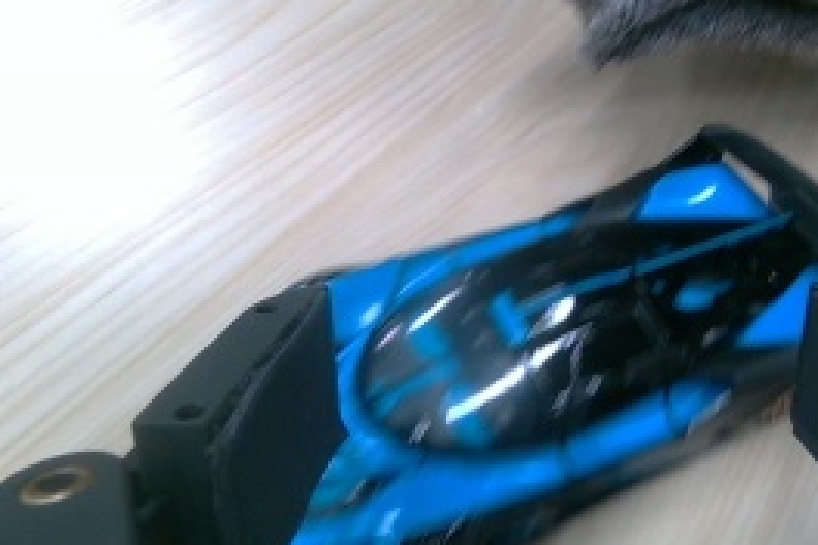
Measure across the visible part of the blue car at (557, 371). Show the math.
Actual span ≈ 6.3 cm
Edges: (490, 233), (614, 486)
Apparent span = √((614 − 490)² + (486 − 233)²) = 282 px
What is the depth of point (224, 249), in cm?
18.0
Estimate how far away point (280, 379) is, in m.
0.078
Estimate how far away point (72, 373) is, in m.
0.155
